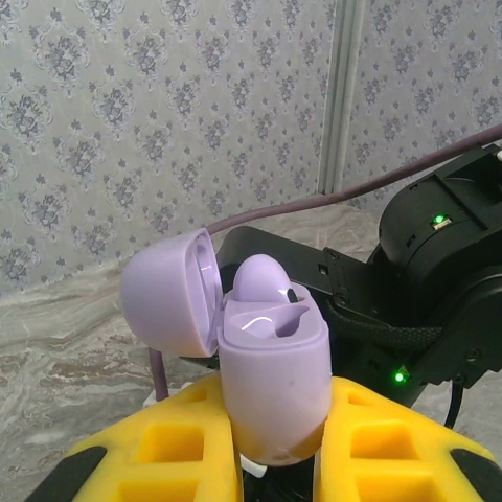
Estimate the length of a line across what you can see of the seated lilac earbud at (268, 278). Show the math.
Physical span: about 1.2 cm
Endpoints: (234, 277), (289, 279)
Span in the image = sqrt((289 - 234)^2 + (279 - 277)^2) = 55 px
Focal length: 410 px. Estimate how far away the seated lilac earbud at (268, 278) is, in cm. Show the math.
Distance from the camera = focal length * physical span / span in the image = 410 * 1.2 / 55 = 8.9 cm
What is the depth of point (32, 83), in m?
0.502
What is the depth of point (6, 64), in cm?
47.8
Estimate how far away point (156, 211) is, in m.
0.695
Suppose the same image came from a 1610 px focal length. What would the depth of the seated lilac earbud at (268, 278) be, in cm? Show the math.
Distance from the camera = focal length * physical span / span in the image = 1610 * 1.2 / 55 = 35.1 cm
